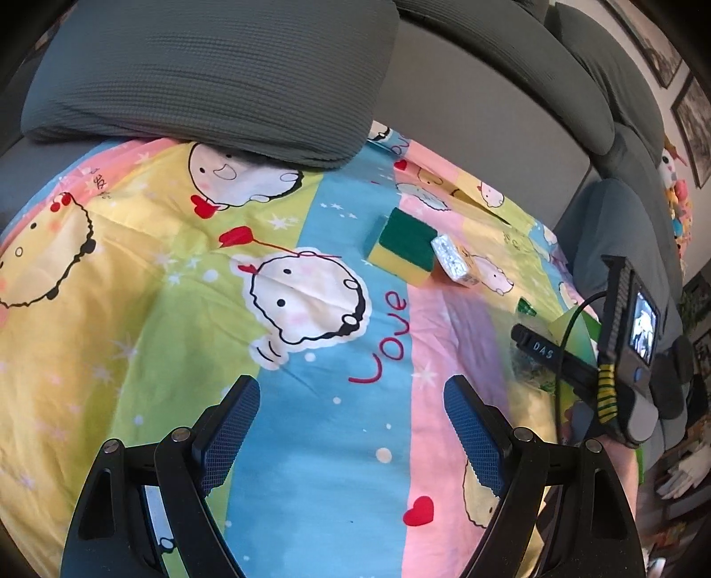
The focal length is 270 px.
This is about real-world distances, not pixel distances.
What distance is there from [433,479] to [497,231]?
463 millimetres

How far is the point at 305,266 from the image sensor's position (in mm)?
247

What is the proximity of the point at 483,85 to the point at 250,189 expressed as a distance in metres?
0.51

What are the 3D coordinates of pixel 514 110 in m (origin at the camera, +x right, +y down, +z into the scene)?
(0.350, -0.421, 0.405)

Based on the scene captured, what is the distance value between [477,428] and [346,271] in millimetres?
201

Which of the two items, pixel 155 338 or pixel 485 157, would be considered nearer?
pixel 155 338

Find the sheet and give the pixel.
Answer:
(147, 276)

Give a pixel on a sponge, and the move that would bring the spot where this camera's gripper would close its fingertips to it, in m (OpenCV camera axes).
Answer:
[407, 245], offset (0.057, -0.096, 0.146)

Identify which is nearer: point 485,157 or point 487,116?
point 487,116

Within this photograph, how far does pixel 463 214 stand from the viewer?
0.46m

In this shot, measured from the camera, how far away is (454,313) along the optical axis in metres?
0.28

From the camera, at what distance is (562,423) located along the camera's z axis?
23.8 centimetres

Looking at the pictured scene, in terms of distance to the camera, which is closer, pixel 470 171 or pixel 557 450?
pixel 557 450

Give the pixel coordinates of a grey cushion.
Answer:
(213, 76)

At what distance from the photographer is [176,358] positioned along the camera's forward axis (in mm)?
161

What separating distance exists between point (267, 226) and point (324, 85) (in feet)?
0.64

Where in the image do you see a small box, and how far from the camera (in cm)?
[453, 258], 27.1 cm

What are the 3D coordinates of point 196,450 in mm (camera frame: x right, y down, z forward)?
(-47, 43, 63)

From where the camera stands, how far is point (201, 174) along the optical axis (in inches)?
10.50

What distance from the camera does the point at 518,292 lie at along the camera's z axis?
363 mm

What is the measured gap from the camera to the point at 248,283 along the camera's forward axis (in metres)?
0.20
